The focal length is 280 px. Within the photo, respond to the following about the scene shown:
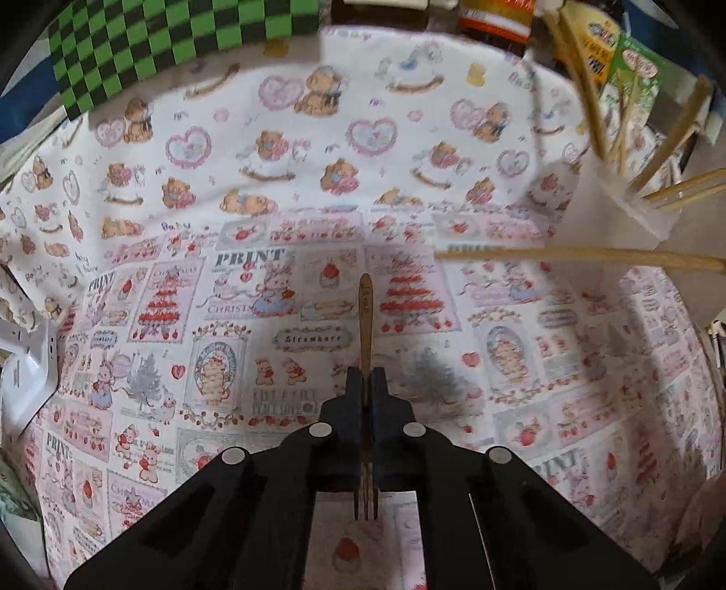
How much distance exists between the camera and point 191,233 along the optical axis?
20.2cm

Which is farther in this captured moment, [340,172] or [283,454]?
[340,172]

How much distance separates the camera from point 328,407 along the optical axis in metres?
0.09

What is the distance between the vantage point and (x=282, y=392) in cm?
13.8

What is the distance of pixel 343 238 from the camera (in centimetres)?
20.2

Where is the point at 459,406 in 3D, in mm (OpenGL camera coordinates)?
(53, -55, -136)

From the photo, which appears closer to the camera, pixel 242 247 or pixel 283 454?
pixel 283 454

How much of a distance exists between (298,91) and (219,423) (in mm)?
201

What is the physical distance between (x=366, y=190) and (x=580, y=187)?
17.8 centimetres

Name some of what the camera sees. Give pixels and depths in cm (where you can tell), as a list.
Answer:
- frosted plastic cup [608,204]
- small wooden fork [365,313]: 14.6 cm
- printed tablecloth [227,318]: 16.1 cm

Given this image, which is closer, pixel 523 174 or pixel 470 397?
pixel 470 397

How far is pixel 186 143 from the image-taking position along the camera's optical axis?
142mm

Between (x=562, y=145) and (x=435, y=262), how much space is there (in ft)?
0.60

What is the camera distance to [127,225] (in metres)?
0.18

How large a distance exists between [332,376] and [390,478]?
0.08 m

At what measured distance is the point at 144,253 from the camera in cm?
19.0

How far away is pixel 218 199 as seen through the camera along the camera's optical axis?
0.19 m

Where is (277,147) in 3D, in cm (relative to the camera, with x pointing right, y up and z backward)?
(-5.8, 10.9, -16.8)
